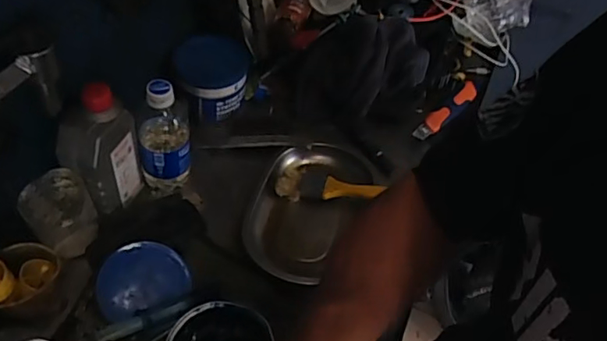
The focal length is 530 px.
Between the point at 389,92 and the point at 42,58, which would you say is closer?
the point at 42,58

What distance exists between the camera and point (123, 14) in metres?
0.573

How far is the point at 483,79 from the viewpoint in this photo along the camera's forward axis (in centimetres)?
96.3

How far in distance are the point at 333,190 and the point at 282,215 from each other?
0.076 metres

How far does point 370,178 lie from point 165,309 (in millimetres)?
338

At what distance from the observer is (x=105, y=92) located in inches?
22.23

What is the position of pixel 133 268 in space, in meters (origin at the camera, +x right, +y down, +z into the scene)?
(-0.190, 0.109, 0.591)

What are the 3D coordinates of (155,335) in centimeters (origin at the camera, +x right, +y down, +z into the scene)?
(-16.0, 17.8, 57.0)

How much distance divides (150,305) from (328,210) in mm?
261

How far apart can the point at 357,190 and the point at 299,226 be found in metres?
0.090

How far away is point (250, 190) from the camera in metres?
0.752

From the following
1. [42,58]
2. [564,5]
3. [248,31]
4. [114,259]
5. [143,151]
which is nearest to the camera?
[42,58]

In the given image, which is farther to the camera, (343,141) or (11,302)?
(343,141)

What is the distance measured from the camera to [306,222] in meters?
0.707

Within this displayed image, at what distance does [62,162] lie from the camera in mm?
581

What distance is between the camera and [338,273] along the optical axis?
0.384 metres

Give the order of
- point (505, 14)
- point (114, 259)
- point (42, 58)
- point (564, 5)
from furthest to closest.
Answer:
1. point (564, 5)
2. point (505, 14)
3. point (114, 259)
4. point (42, 58)

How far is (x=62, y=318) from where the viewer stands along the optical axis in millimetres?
588

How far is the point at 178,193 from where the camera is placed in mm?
702

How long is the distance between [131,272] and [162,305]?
0.169ft

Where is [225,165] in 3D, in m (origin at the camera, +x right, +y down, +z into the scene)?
(-0.113, -0.008, 0.765)

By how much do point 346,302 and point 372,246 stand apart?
0.084 meters
